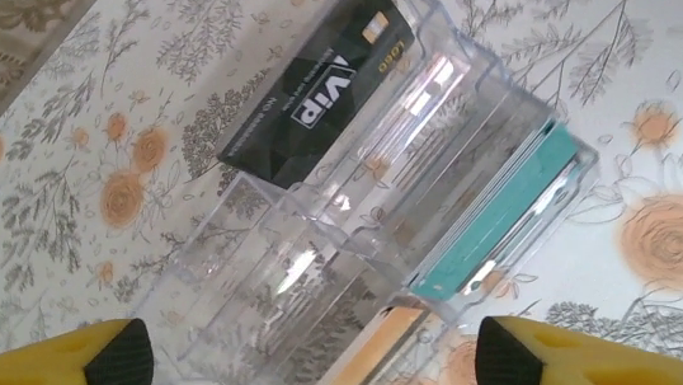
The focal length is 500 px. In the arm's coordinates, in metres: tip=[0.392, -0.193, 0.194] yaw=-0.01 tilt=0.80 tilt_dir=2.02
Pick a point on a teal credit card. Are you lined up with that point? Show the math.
Teal credit card: pixel (499, 210)
Going straight down, the gripper lands at: (455, 302)
Offset right in the picture ~ 0.028 m
Offset up in the picture ~ 0.039 m
Picture right, in the arm's axes = (cos(yaw), sin(yaw)) = (cos(-0.01), sin(-0.01)) = (1.000, -0.010)
Picture up, in the arm's axes = (-sin(yaw), cos(yaw)) = (0.010, 1.000)
Move = offset right * picture right + offset up * picture up = 0.028 * (1.000, -0.010) + 0.039 * (0.010, 1.000) = (0.028, 0.039) m
New position = tip + move = (0.392, -0.193) + (0.028, 0.039) = (0.420, -0.154) m
Distance to move = sqrt(0.028**2 + 0.039**2) = 0.048 m
Lined up (within 0.02 m)? 0.048 >= 0.02, so no
